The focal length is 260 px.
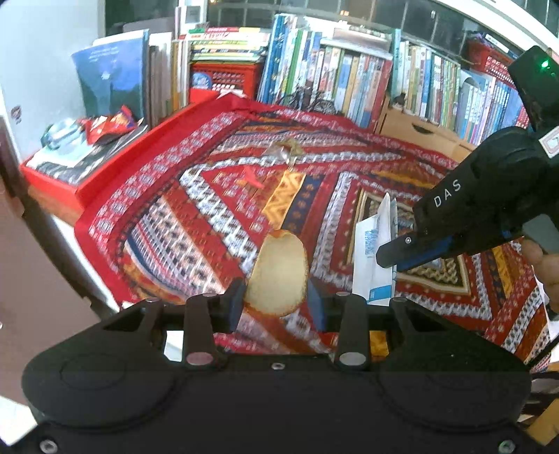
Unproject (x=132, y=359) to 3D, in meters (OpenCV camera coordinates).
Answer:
(-0.038, 0.036, 0.053)

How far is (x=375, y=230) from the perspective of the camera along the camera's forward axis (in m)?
0.241

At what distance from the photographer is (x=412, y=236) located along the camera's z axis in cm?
17.5

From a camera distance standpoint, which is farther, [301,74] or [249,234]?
[301,74]

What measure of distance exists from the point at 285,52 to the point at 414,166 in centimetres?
46.7

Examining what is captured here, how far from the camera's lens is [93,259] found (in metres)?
0.369

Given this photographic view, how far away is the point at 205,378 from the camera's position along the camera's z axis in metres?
0.051

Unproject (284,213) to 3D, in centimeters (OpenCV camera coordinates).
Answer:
(1.1, -1.1, 40.9)

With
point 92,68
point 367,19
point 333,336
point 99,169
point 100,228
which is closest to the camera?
point 333,336

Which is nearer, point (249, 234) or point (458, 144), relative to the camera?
point (249, 234)

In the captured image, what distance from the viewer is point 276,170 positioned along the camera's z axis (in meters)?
0.489

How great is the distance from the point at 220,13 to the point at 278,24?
0.490 m

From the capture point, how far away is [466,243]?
0.170m

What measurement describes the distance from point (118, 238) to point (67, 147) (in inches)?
11.32

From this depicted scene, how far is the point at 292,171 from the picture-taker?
1.618 ft

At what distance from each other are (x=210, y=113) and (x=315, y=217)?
0.396 meters

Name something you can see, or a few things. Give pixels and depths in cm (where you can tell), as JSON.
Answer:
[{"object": "small red scrap", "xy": [252, 178], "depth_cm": 45.9}, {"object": "patterned red cloth", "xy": [196, 217], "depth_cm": 38.3}, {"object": "red tray", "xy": [52, 182]}, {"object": "pale tan peel-like scrap", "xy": [278, 272], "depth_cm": 14.0}, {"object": "wooden drawer", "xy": [415, 134], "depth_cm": 65.5}, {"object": "wrapper", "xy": [373, 258], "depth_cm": 23.1}]

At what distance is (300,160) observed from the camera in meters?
0.527
